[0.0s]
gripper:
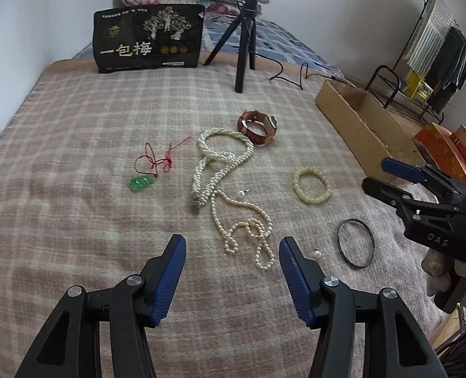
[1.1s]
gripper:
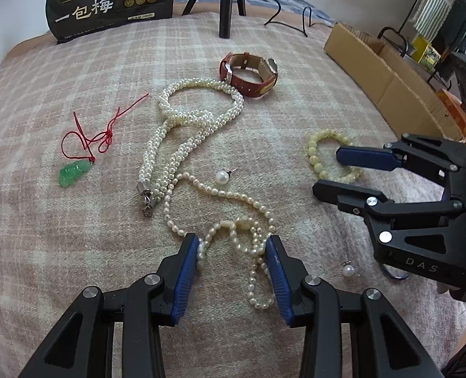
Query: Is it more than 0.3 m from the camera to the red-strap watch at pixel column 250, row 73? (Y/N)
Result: N.
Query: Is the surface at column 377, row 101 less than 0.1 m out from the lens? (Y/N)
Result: N.
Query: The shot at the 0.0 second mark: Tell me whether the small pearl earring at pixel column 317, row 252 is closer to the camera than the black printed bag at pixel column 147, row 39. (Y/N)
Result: Y.
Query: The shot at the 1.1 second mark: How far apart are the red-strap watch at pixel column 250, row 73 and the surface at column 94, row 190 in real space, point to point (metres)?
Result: 0.191
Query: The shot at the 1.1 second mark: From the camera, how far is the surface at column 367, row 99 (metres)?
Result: 0.235
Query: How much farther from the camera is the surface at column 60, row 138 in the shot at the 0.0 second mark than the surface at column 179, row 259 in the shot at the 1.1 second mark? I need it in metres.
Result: 0.133
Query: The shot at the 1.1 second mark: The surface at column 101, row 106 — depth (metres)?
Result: 0.155
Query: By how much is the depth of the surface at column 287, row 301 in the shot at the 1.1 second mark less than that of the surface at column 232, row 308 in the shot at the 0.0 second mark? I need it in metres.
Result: 0.101
